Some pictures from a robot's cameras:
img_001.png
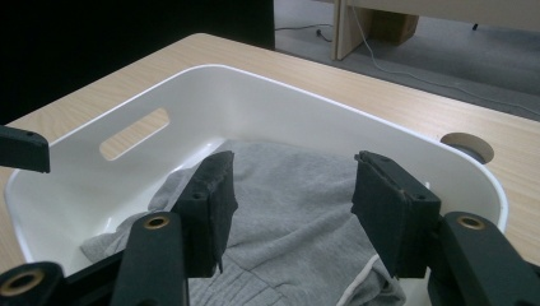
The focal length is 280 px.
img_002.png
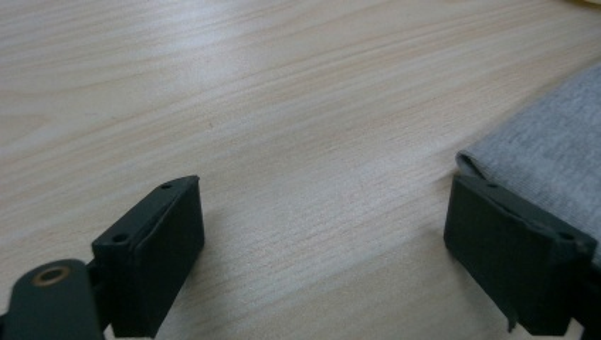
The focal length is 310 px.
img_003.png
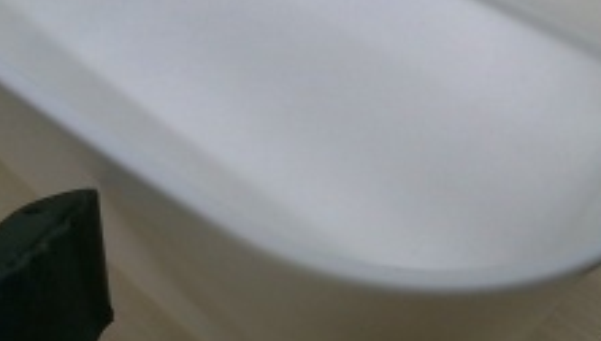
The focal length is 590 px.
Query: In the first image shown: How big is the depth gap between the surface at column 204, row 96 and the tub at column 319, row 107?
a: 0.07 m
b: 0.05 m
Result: a: 0.07 m
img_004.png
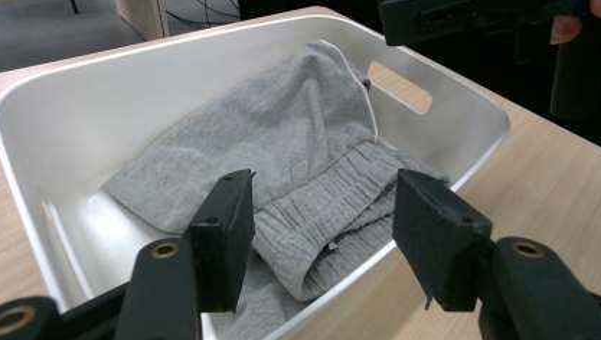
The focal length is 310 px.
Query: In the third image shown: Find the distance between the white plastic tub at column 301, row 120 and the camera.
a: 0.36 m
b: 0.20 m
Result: b: 0.20 m
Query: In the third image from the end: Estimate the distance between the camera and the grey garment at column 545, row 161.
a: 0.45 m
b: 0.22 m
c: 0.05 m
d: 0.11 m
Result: d: 0.11 m
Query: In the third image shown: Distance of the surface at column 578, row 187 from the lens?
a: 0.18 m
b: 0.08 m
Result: a: 0.18 m
